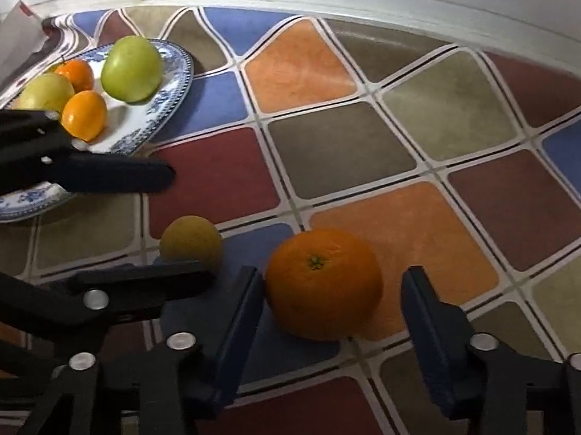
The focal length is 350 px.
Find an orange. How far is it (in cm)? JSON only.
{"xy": [325, 282], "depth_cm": 10.8}
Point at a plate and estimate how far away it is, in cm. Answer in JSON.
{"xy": [176, 90], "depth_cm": 21.9}
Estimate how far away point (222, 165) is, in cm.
18.7
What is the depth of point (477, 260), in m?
0.148
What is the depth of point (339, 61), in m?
0.229
